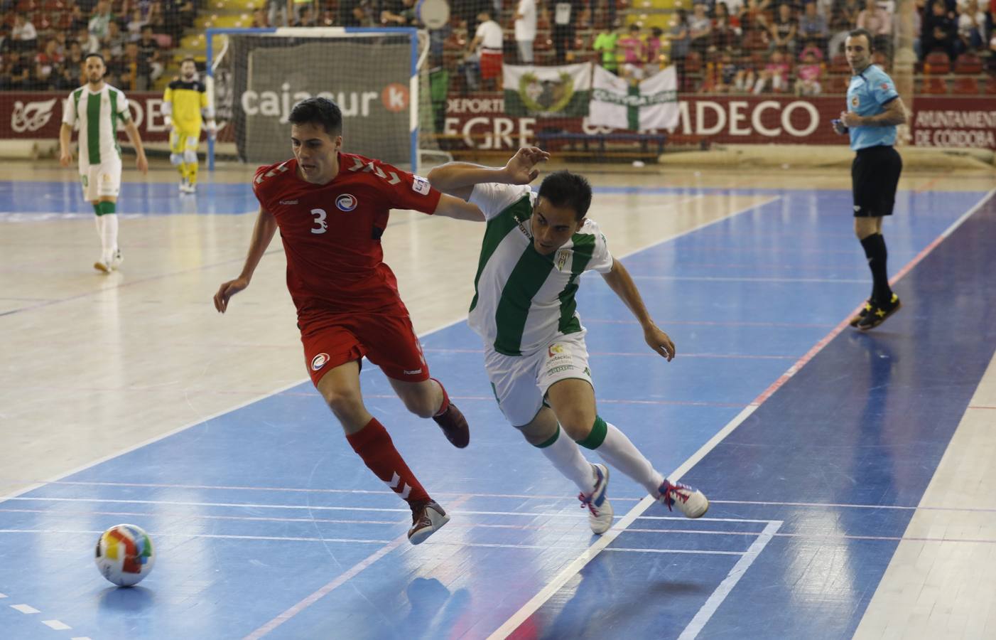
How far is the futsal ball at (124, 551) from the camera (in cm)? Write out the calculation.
Edges: (124, 523), (124, 587)
Real size ≈ 24.3 cm
Size in pixels = 587 - 523 = 64 px
Focal length ≈ 1340 px
Depth = focal length · real size / size in pixels = 1340 · 24.3 / 64 = 508.8 cm
